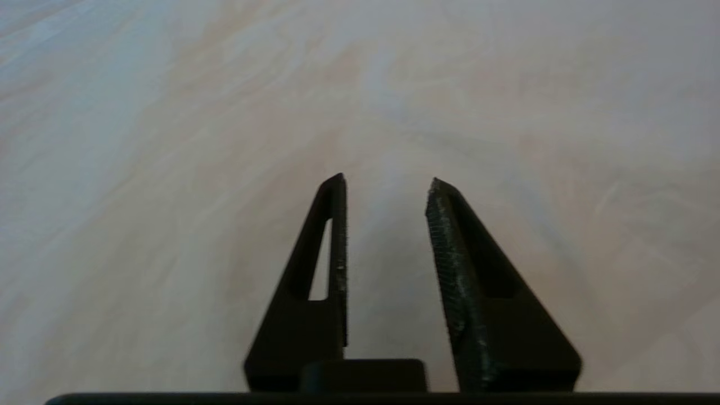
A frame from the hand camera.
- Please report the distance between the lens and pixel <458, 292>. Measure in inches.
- 3.3in
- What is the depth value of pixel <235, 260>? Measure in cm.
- 14.2cm
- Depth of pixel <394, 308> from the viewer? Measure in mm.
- 139mm
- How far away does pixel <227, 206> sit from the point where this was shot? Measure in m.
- 0.150m
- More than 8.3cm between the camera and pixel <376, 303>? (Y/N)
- Y
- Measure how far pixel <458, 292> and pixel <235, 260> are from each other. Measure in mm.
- 91mm
